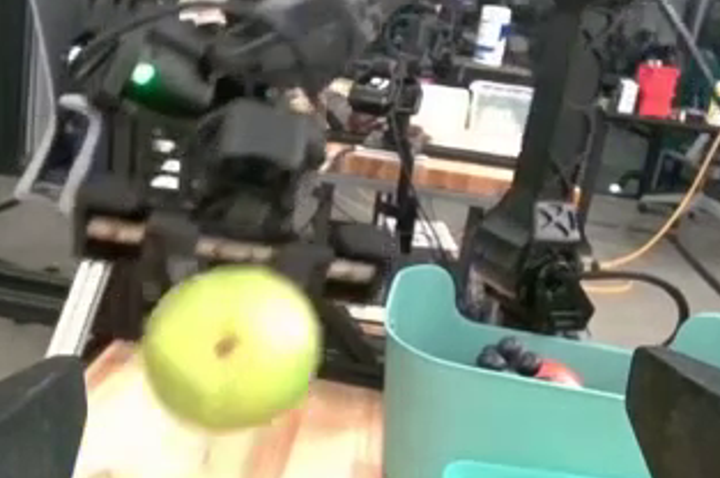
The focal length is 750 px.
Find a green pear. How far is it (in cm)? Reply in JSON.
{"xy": [233, 332], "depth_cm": 33.4}
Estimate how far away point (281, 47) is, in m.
0.452
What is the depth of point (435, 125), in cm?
184.1
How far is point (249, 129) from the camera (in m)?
0.394
